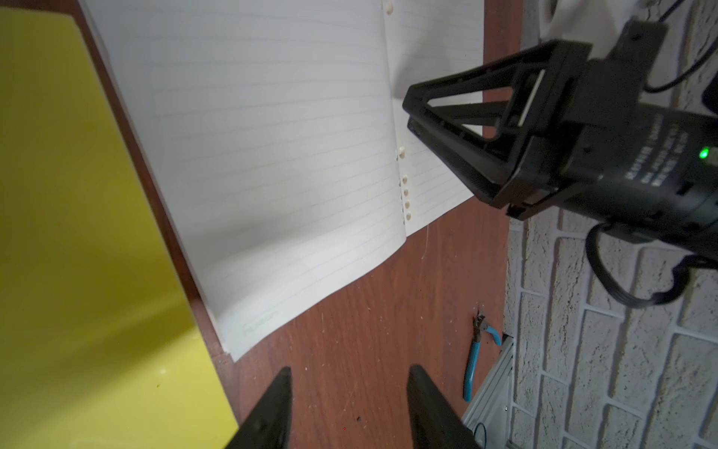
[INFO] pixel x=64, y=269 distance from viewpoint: 8 centimeters
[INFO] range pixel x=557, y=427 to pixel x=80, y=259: 72 centimeters
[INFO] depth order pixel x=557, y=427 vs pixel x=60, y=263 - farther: pixel x=557, y=427
